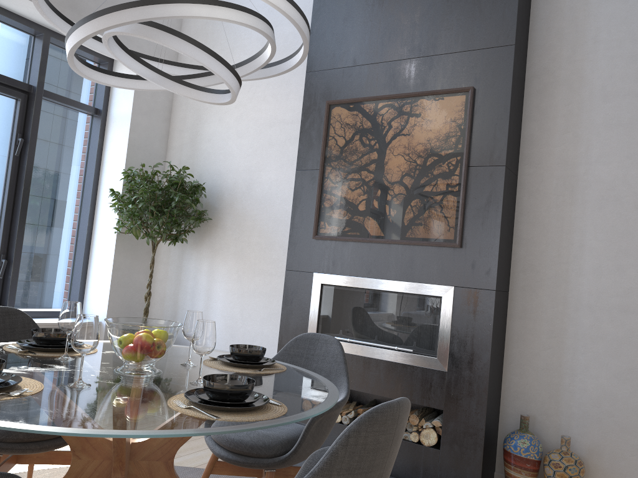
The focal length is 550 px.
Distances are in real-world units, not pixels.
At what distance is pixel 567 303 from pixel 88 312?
3910 mm

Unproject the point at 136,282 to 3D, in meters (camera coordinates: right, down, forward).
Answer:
(-1.66, 0.40, 5.05)

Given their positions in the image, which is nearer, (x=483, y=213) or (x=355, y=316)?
(x=483, y=213)

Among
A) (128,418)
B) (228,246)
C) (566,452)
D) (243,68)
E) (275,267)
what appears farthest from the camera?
(228,246)

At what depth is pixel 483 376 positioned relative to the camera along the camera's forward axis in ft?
10.4

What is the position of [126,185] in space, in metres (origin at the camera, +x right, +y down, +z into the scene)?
(-1.57, -0.43, 4.50)

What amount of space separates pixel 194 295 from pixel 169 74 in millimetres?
2870

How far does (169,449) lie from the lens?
6.61 feet

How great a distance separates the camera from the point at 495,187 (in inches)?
128

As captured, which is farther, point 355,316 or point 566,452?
point 355,316

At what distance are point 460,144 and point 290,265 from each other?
4.74 feet

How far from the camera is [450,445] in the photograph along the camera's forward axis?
3.24 m

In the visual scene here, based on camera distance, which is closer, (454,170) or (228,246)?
(454,170)

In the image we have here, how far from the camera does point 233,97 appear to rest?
2.12 meters

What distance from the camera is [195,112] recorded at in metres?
5.12

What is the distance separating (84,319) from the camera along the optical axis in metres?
1.71

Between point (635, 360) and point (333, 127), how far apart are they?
7.74ft

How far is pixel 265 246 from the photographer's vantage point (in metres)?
4.52

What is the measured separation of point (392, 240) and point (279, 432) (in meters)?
1.54

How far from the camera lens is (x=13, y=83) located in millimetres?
4413

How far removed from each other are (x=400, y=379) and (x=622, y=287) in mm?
1393

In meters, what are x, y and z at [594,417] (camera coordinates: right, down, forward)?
(1.57, 1.02, 3.14)

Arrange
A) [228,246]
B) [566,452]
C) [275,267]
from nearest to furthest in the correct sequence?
[566,452], [275,267], [228,246]
